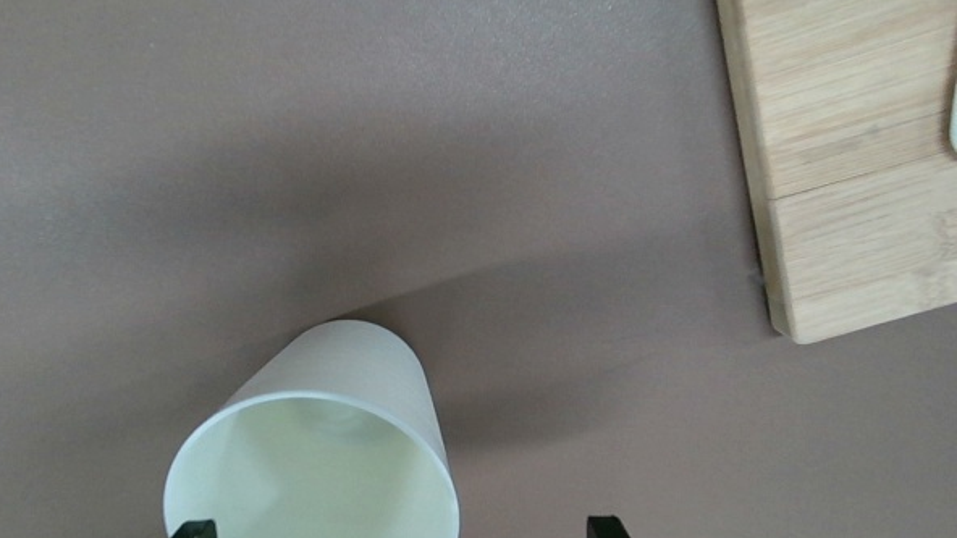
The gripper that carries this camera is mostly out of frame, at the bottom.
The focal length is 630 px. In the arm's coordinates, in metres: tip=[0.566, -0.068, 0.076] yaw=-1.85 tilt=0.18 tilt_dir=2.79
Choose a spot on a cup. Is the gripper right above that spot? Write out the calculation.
Cup: pixel (317, 500)
Going straight down, the gripper lands at: (415, 396)
Gap right in the picture ≈ -0.033 m
Gap up in the picture ≈ -0.023 m
Picture right, in the arm's axes = (cos(yaw), sin(yaw)) = (cos(-1.85), sin(-1.85)) = (-0.276, -0.961)
Picture up, in the arm's axes = (-sin(yaw), cos(yaw)) = (0.961, -0.276)
Move = gap right × picture right + gap up × picture up = -0.033 × (-0.276, -0.961) + (-0.023) × (0.961, -0.276) = (-0.013, 0.038) m
New position = tip + move = (0.566, -0.068) + (-0.013, 0.038) = (0.553, -0.030) m
Distance to move = √((-0.013)² + 0.038²) = 0.040 m
Lined up (within 0.02 m)? 0.040 ≥ 0.02, so no
